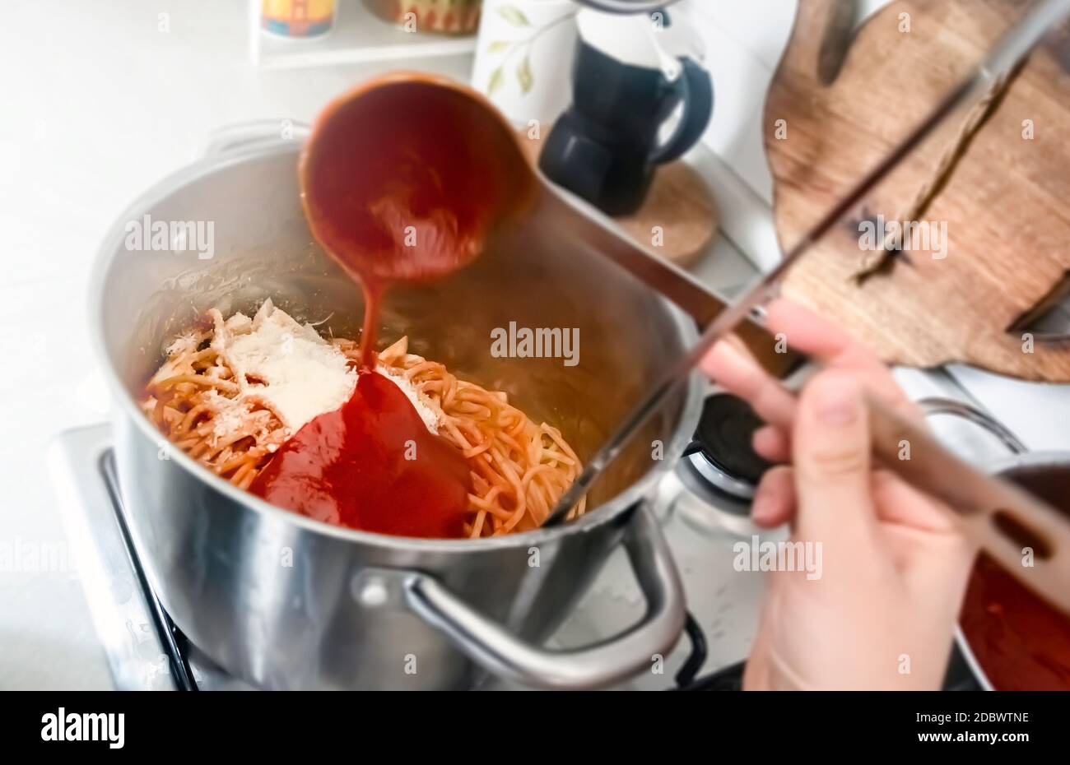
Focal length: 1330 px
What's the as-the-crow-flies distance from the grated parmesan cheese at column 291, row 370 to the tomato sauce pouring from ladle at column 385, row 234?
About 8.6 centimetres
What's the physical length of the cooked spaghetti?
About 20.4 centimetres
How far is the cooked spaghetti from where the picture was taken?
About 66.4 centimetres
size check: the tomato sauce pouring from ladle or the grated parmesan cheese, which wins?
The tomato sauce pouring from ladle
